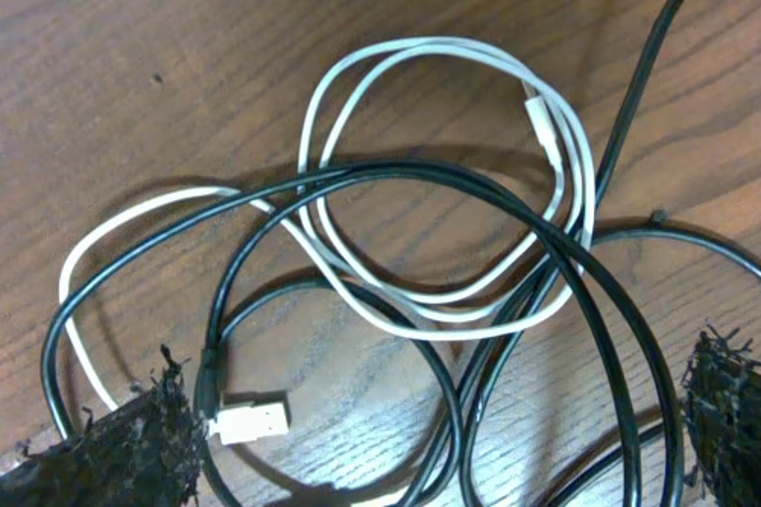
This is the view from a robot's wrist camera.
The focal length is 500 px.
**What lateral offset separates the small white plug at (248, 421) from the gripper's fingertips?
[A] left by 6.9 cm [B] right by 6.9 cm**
[A]

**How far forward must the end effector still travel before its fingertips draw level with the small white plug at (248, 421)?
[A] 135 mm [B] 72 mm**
[B]

